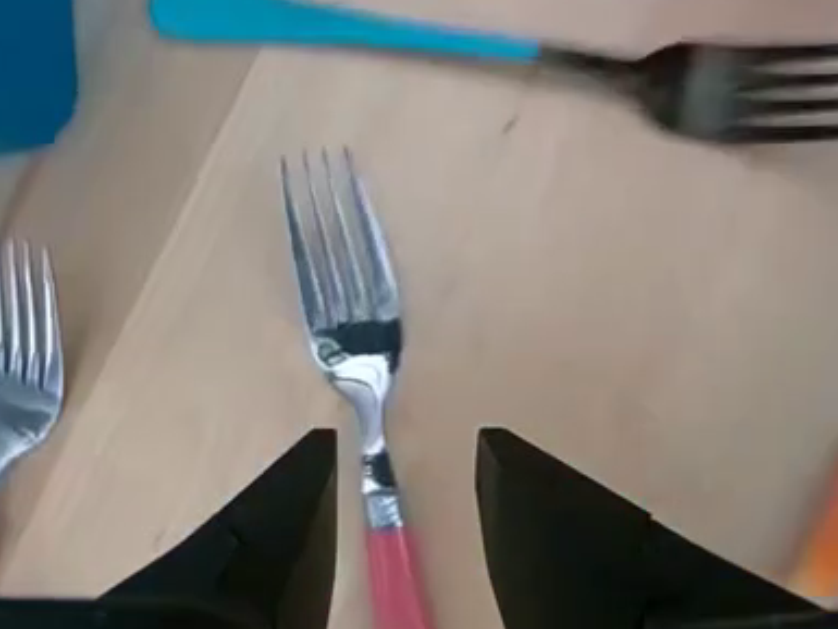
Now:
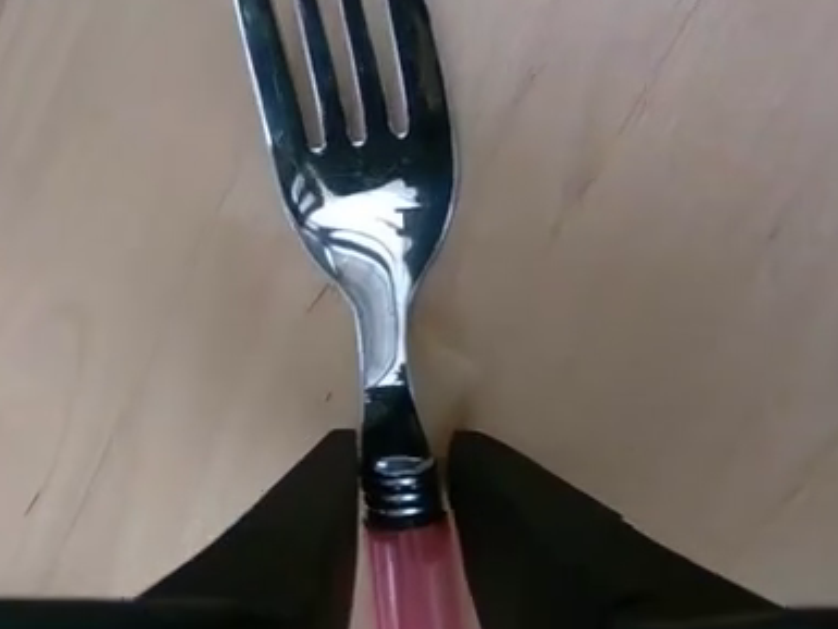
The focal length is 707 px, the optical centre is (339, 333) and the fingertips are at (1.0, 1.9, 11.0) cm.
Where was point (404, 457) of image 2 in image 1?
[382, 487]
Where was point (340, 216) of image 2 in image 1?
[351, 364]
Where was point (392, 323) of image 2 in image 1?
[376, 416]
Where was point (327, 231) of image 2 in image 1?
[337, 372]
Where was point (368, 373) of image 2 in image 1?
[364, 447]
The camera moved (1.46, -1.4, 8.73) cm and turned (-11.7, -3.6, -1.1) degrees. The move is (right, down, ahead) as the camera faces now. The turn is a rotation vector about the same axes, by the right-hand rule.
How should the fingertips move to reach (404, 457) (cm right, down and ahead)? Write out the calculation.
In image 1: (382, 487)
Lens distortion: small
Corrected for the turn = (382, 487) rotated by (11.7, 3.6, 1.1) degrees = (424, 342)
Parallax in y = 342 - 457 = -115 px
Pixels from centre = 342 - 333 = 9 px
Depth = (focal length * move down - pixels from centre * move ahead) / parallax = (707 * (-1.4) - 9 * 8.73) / (-115) = (-989.8 - 78.57) / (-115) = -1068.37 / (-115) = 9.3 cm
Right of the camera = (x - centre x) * depth / focal length = (404 - 339) * 9.3 / 707 = 0.9 cm
Down from the camera = (y - centre y) * depth / focal length = (457 - 333) * 9.3 / 707 = 1.6 cm
From the fingertips = (right, down, depth) - fingertips = (0.9, 1.6, 9.3) - (1.0, 1.9, 11.0) = (-0.1, -0.3, -1.7) cm
Between the fingers? yes
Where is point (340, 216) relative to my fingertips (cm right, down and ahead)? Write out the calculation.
In image 1: (351, 364)
Lens distortion: small
Corrected for the turn = (351, 364) rotated by (11.7, 3.6, 1.1) degrees = (397, 219)
Parallax in x = 397 - 340 = 57 px
Pixels from centre = 397 - 339 = 58 px
Depth = (focal length * move right - pixels from centre * move ahead) / parallax = (707 * 1.46 - 58 * 8.73) / 57 = (1032.22 - 506.34) / 57 = 525.88 / 57 = 9.2 cm
Right of the camera = (x - centre x) * depth / focal length = (340 - 339) * 9.2 / 707 = 0.0 cm
Down from the camera = (y - centre y) * depth / focal length = (216 - 333) * 9.2 / 707 = -1.5 cm
From the fingertips = (right, down, depth) - fingertips = (0.0, -1.5, 9.2) - (1.0, 1.9, 11.0) = (-1.0, -3.4, -1.8) cm
Between the fingers? no
